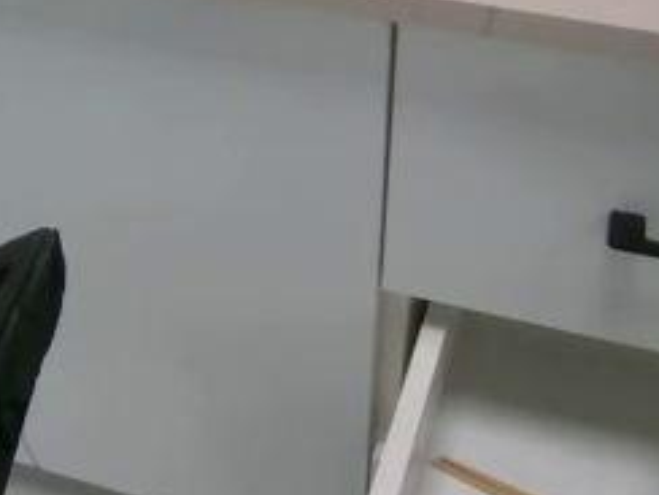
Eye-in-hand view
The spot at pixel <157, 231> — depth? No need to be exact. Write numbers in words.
six hundred forty-eight millimetres
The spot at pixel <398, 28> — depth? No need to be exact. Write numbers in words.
four hundred seventy-eight millimetres
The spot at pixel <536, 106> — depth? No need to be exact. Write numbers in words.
four hundred eighty-seven millimetres
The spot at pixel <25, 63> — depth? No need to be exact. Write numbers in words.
five hundred seventy-nine millimetres
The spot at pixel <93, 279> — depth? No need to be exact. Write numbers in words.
seven hundred thirteen millimetres
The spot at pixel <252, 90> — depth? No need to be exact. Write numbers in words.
five hundred thirty-five millimetres
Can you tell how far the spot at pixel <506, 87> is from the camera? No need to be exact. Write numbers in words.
four hundred eighty-four millimetres
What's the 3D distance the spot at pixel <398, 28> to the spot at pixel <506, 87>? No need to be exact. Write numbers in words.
sixty-six millimetres
